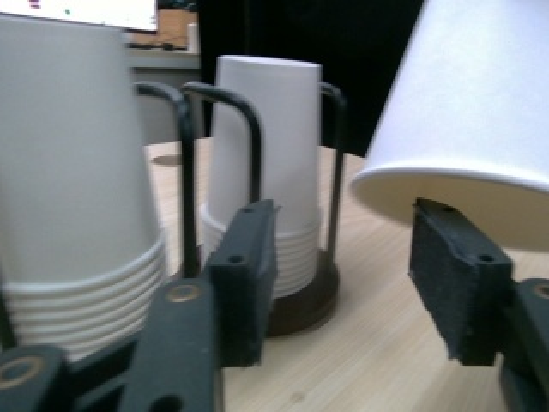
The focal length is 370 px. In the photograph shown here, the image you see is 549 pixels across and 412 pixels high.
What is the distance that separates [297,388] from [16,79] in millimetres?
168

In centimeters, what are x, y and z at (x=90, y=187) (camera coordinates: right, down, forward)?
(-6.6, -0.7, 14.1)

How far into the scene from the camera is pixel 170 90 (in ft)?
0.536

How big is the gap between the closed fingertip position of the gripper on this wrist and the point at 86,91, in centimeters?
9.8

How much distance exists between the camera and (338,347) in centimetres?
20.6

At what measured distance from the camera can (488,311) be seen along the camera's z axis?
0.069 metres

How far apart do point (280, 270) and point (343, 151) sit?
0.080 meters

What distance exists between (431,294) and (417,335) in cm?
14.6

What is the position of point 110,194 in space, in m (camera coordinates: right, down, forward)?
(-0.062, -0.004, 0.147)

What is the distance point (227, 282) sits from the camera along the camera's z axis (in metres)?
0.077

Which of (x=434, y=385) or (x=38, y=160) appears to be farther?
(x=434, y=385)

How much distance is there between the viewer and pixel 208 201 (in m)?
0.224

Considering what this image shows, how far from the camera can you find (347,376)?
0.188 m

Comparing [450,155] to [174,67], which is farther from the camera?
[174,67]

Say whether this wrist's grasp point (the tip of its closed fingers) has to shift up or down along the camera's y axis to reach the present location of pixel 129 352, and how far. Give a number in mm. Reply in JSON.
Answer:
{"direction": "down", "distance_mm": 19}

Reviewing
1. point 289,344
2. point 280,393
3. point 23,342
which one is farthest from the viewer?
point 289,344

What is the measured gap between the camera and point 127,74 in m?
0.151

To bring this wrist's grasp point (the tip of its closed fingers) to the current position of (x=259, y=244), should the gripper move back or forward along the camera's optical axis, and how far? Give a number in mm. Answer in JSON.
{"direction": "back", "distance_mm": 25}

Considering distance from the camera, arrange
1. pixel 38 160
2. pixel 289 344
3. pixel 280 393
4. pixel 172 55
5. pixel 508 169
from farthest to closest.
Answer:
pixel 172 55 → pixel 289 344 → pixel 280 393 → pixel 38 160 → pixel 508 169

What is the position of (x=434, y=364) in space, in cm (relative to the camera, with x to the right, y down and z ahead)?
(8.8, 8.7, 19.5)

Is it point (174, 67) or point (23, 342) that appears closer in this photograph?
point (23, 342)

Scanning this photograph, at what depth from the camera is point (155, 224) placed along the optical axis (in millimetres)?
173

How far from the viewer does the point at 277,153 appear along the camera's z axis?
195 mm

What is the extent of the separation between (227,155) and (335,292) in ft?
0.362

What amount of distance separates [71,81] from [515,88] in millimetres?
137

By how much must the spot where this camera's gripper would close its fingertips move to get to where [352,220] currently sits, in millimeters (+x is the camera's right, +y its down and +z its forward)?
(57, 7, 250)

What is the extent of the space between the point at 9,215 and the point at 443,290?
14.0 cm
